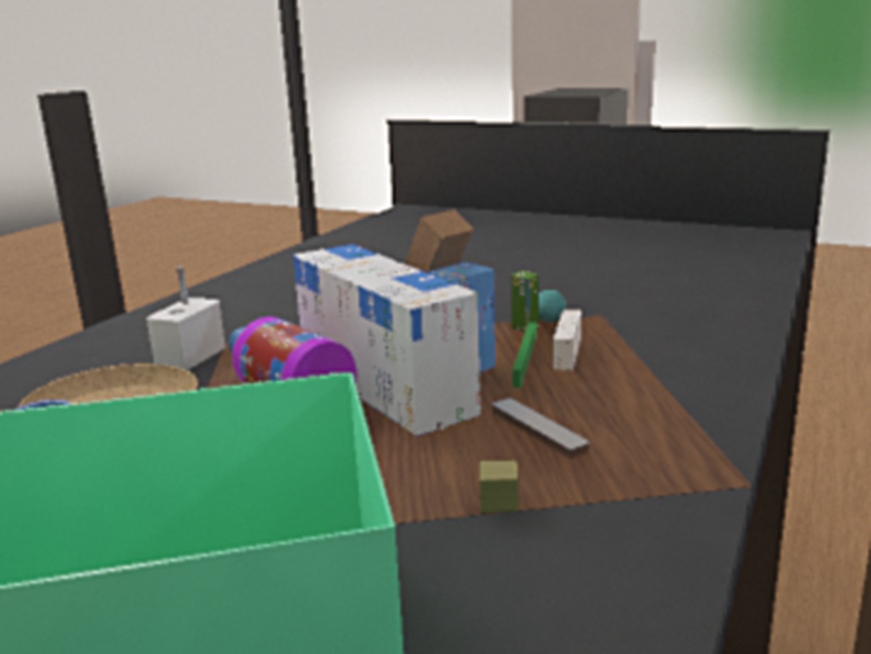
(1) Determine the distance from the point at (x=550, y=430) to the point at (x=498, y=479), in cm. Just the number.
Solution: 12.0
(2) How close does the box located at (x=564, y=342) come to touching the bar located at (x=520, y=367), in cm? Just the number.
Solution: 2.7
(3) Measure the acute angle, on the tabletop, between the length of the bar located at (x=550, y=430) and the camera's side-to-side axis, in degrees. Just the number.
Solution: 59
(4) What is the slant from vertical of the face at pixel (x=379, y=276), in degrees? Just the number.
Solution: 89
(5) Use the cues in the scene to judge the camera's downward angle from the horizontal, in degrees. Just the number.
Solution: 19
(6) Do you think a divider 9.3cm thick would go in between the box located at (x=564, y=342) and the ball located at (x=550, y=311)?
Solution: no
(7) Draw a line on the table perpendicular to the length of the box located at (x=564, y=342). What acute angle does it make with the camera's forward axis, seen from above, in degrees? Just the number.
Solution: 76
